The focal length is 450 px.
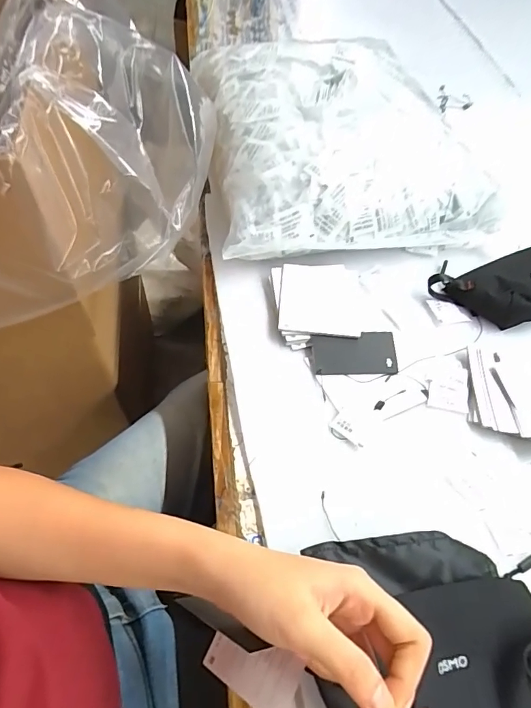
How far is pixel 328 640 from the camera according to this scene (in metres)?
0.215

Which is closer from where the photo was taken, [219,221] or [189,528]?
[189,528]

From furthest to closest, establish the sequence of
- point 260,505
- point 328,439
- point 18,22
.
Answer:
point 18,22, point 328,439, point 260,505

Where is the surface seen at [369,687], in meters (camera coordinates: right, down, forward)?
(0.050, 0.162, 0.211)

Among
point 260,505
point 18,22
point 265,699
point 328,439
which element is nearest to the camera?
point 265,699

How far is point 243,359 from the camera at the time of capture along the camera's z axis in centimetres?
50.2

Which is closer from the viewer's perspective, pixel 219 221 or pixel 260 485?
pixel 260 485

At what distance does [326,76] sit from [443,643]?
749 millimetres

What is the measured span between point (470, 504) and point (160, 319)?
110.9 cm

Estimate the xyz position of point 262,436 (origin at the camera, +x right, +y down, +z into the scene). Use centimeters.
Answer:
(-0.3, 8.3, 44.1)

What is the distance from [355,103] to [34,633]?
706mm

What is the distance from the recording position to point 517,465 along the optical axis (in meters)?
0.446

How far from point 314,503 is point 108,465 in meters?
0.230

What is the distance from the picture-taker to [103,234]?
1.548 feet

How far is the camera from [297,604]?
0.225 meters

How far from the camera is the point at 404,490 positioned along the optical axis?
0.421m

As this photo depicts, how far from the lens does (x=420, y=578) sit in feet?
1.122

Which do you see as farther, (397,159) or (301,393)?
(397,159)

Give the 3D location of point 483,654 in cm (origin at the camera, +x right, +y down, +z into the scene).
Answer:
(15.6, 21.6, 31.8)

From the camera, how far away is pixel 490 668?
0.315m

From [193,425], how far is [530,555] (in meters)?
0.361

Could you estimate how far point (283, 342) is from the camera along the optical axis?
1.672 feet

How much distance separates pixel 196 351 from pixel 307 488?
108.1 centimetres
